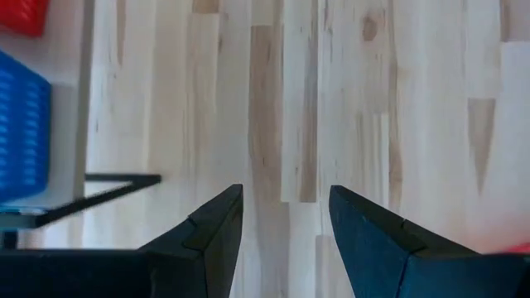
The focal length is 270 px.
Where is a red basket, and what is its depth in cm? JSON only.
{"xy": [15, 20], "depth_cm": 19.4}
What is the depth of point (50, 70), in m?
0.217
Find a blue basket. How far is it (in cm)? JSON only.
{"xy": [25, 88], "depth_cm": 18.9}
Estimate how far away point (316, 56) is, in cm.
34.8
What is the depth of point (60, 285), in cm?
3.5
